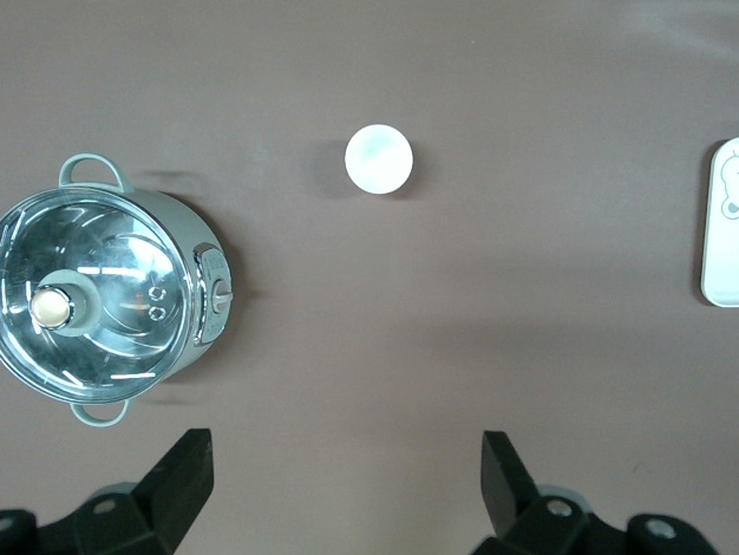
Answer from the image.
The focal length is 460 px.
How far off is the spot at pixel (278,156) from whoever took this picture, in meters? approx. 0.61 meters
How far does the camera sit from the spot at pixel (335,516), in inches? approx. 26 inches
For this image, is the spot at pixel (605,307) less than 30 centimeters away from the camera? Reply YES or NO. NO
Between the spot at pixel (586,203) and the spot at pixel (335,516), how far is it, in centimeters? approx. 57 centimeters
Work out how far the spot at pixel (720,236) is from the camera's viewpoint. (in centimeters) approx. 60 centimeters
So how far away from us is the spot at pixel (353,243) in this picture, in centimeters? approx. 62 centimeters
